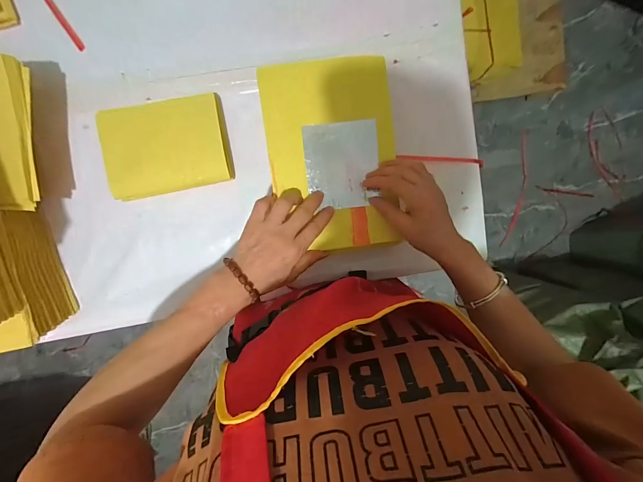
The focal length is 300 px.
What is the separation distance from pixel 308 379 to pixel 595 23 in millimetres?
1978

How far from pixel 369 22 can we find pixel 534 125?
1.284 m

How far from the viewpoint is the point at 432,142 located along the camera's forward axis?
440mm

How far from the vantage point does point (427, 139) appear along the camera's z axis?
1.447ft

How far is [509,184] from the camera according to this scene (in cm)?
137.0

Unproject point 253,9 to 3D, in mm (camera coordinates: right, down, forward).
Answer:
(-99, -338, 441)

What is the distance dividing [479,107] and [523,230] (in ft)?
1.967

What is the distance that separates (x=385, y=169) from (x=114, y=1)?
42.2 centimetres

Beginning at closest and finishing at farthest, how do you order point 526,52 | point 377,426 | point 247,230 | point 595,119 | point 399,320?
point 377,426 < point 399,320 < point 247,230 < point 526,52 < point 595,119

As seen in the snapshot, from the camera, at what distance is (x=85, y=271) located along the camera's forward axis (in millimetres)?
431

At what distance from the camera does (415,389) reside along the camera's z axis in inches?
6.98

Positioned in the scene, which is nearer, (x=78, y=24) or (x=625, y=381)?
(x=78, y=24)

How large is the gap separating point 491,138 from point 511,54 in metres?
0.394

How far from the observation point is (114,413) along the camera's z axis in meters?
0.250

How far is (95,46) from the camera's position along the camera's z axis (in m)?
0.406

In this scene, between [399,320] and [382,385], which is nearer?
[382,385]

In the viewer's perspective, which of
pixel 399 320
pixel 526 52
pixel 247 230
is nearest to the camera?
pixel 399 320

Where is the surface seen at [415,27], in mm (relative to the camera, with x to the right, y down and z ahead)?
(130, -295, 419)

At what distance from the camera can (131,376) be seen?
276 millimetres

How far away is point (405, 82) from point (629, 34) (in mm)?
1704

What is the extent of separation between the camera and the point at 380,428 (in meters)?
0.162

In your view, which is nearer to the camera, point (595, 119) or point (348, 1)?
point (348, 1)

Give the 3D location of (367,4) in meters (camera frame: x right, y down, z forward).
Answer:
(0.065, -0.329, 0.422)
